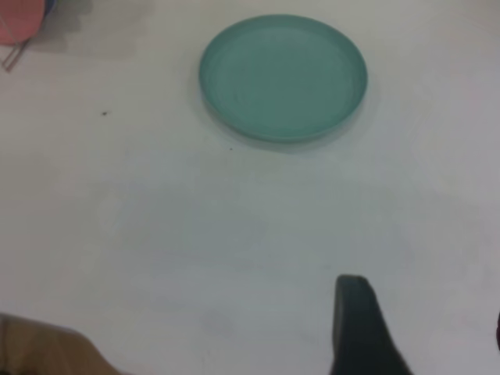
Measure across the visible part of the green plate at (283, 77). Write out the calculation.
Real size ≈ 19.5 cm
Edge pixels: (199, 78), (366, 78)
Size in pixels = 366 − 199 = 167 px
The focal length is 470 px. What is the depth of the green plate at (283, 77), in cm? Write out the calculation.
Depth = focal length × real size / size in pixels = 470 × 19.5 / 167 = 54.9 cm
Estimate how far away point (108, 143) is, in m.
0.524
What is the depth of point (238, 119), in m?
0.537
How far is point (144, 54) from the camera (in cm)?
59.4
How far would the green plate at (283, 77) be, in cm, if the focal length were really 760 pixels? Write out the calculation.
Depth = focal length × real size / size in pixels = 760 × 19.5 / 167 = 88.7 cm
